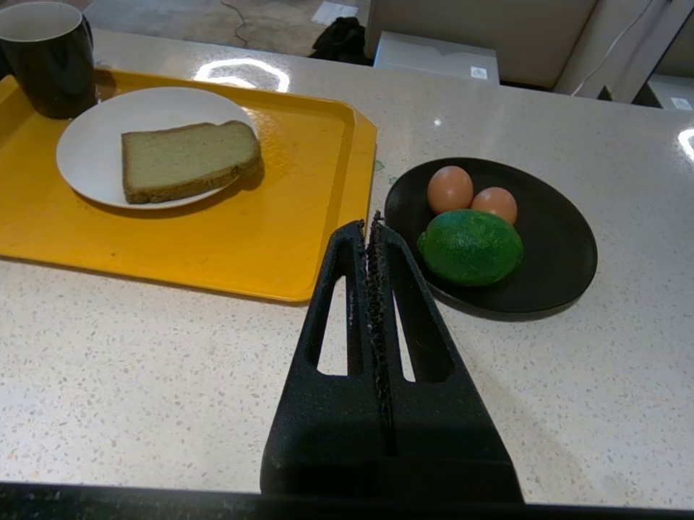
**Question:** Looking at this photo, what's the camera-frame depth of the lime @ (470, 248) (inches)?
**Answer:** 15.1 inches

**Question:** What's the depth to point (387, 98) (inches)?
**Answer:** 23.9 inches

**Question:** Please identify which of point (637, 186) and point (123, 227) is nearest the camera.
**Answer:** point (123, 227)

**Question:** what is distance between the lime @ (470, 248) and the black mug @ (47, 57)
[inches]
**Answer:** 17.8 inches

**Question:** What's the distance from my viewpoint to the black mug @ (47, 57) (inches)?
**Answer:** 17.7 inches

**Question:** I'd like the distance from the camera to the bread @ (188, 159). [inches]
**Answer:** 18.0 inches

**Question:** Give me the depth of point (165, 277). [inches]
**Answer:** 15.3 inches

